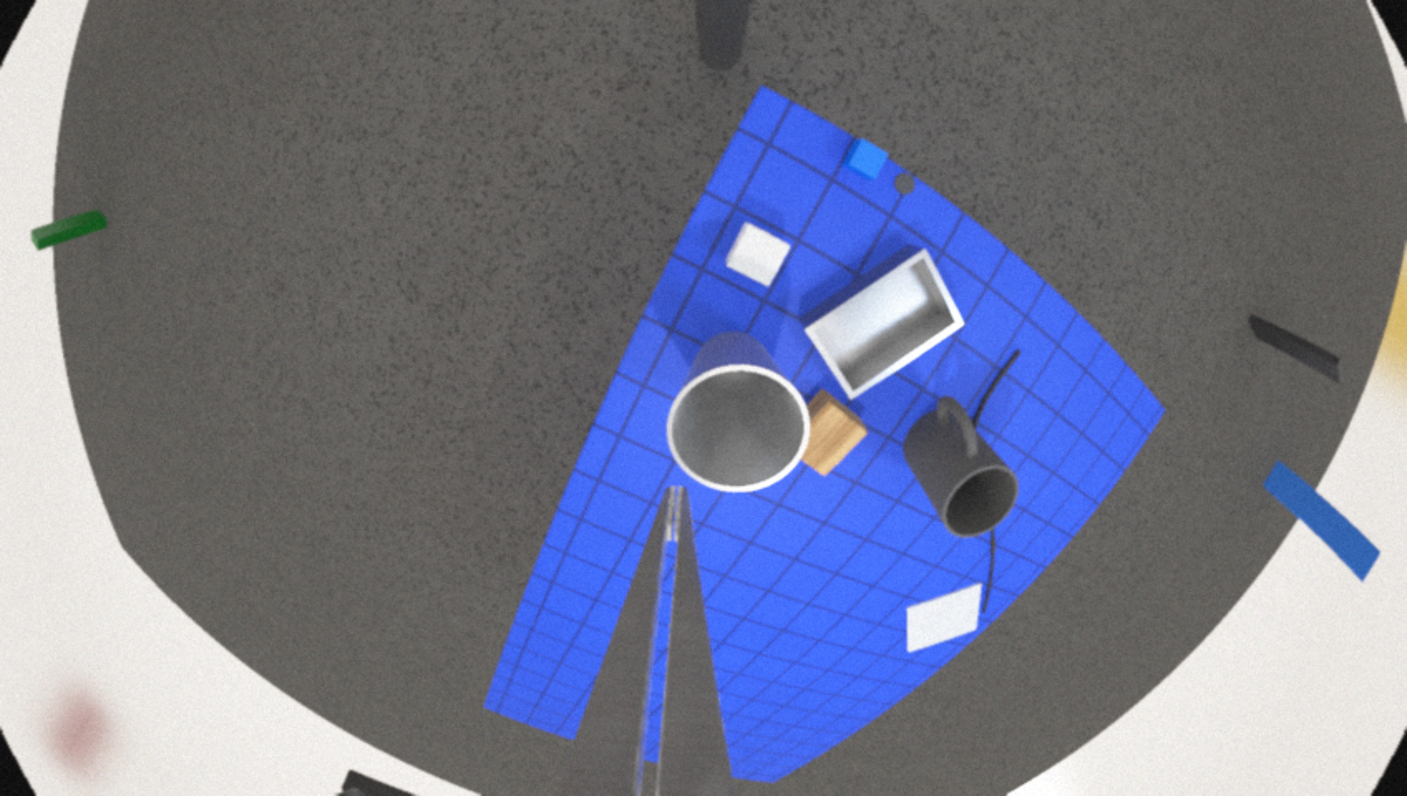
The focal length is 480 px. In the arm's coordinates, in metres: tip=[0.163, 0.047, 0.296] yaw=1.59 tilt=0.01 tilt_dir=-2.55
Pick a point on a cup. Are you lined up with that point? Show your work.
Cup: at (737, 417)
Where the gripper would land: (697, 321)
Offset right in the image: about 0.034 m
Offset up in the image: about -0.069 m
Image right, in the arm's axes = (cos(yaw), sin(yaw)) = (cos(1.59), sin(1.59)) = (-0.019, 1.000)
Image up, in the arm's axes = (-sin(yaw), cos(yaw)) = (-1.000, -0.019)
Move = offset right * image right + offset up * image up = 0.034 * (-0.019, 1.000) + (-0.069) * (-1.000, -0.019) = (0.068, 0.035) m
Goal = tip + move = (0.163, 0.047) + (0.068, 0.035) = (0.231, 0.082) m
Length of the move = sqrt(0.068^2 + 0.035^2) = 0.076 m
Lined up (within 0.02 m)? 0.076 >= 0.02, so no
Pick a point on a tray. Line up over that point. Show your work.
Tray: at (881, 319)
Where the gripper would land: (697, 321)
Offset right in the image: about 0.152 m
Offset up in the image: about 0.010 m
Image right, in the arm's axes = (cos(yaw), sin(yaw)) = (cos(1.59), sin(1.59)) = (-0.019, 1.000)
Image up, in the arm's axes = (-sin(yaw), cos(yaw)) = (-1.000, -0.019)
Move = offset right * image right + offset up * image up = 0.152 * (-0.019, 1.000) + 0.010 * (-1.000, -0.019) = (-0.013, 0.152) m
Goal = tip + move = (0.163, 0.047) + (-0.013, 0.152) = (0.150, 0.199) m
Length of the move = sqrt((-0.013)^2 + 0.152^2) = 0.153 m
Lined up already (within 0.02 m)? 0.153 >= 0.02, so no
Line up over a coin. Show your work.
Coin: at (905, 183)
Where the gripper would land: (697, 321)
Offset right in the image: about 0.160 m
Offset up in the image: about 0.124 m
Image right, in the arm's axes = (cos(yaw), sin(yaw)) = (cos(1.59), sin(1.59)) = (-0.019, 1.000)
Image up, in the arm's axes = (-sin(yaw), cos(yaw)) = (-1.000, -0.019)
Move = offset right * image right + offset up * image up = 0.160 * (-0.019, 1.000) + 0.124 * (-1.000, -0.019) = (-0.127, 0.158) m
Goal = tip + move = (0.163, 0.047) + (-0.127, 0.158) = (0.036, 0.205) m
Length of the move = sqrt((-0.127)^2 + 0.158^2) = 0.203 m
Lined up already (within 0.02 m)? 0.203 >= 0.02, so no
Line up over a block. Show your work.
Block: at (757, 254)
Where the gripper would land: (697, 321)
Offset right in the image: about 0.042 m
Offset up in the image: about 0.061 m
Image right, in the arm's axes = (cos(yaw), sin(yaw)) = (cos(1.59), sin(1.59)) = (-0.019, 1.000)
Image up, in the arm's axes = (-sin(yaw), cos(yaw)) = (-1.000, -0.019)
Move = offset right * image right + offset up * image up = 0.042 * (-0.019, 1.000) + 0.061 * (-1.000, -0.019) = (-0.062, 0.041) m
Goal = tip + move = (0.163, 0.047) + (-0.062, 0.041) = (0.101, 0.088) m
Length of the move = sqrt((-0.062)^2 + 0.041^2) = 0.074 m
Lined up already (within 0.02 m)? 0.074 >= 0.02, so no
